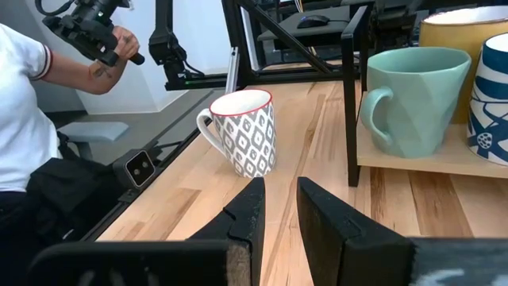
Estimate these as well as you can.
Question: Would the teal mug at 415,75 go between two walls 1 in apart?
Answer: no

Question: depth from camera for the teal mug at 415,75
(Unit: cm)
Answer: 22 cm or so.

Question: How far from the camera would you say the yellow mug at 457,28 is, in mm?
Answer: Its depth is about 246 mm.

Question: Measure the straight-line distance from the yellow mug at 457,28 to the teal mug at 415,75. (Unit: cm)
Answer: About 8 cm, straight-line.

